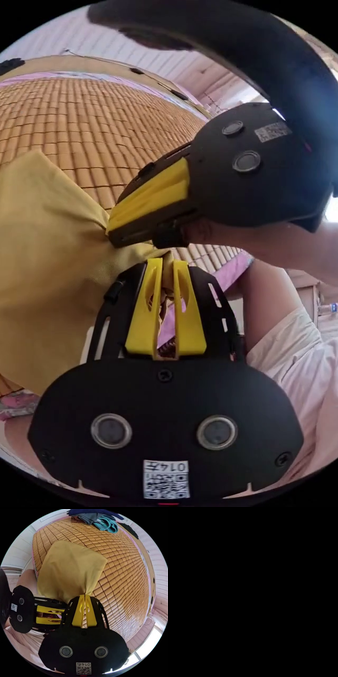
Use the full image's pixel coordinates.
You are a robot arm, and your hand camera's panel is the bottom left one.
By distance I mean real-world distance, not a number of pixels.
Input: how far away is the spot at pixel (74, 557) from the spot at pixel (63, 565)
Output: 3.6 cm
Input: I'm wondering how far the shirt near (70, 568) is from the spot at pixel (81, 553).
Output: 5.1 cm
Input: Could you estimate how far the shirt near (70, 568) is from the camera?
Output: 11.2 cm
Input: what is distance of the spot at pixel (63, 565) to the camera
Output: 10.9 cm
Input: Kindly provide the distance between the spot at pixel (73, 559) and the spot at pixel (75, 564).
Output: 1.6 cm
